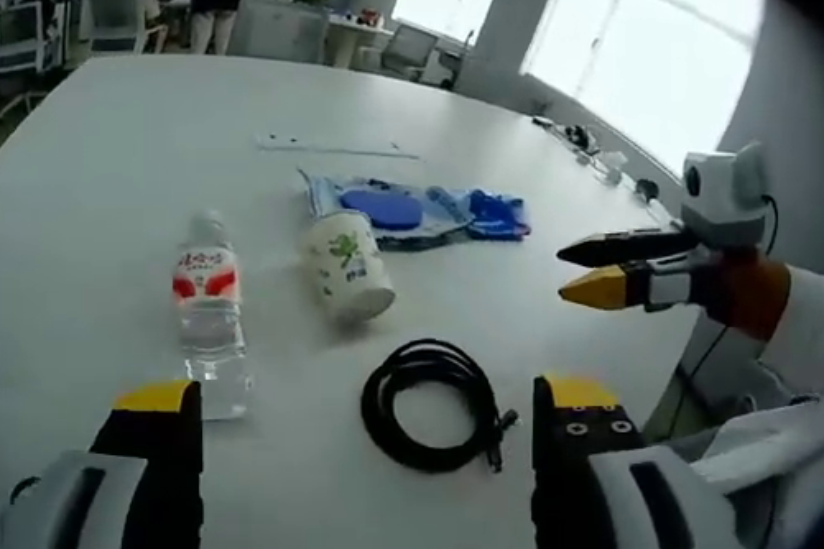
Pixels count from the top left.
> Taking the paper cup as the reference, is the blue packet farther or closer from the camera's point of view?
farther
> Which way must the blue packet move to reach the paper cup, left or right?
left
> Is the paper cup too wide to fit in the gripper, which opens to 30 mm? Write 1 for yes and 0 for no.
1
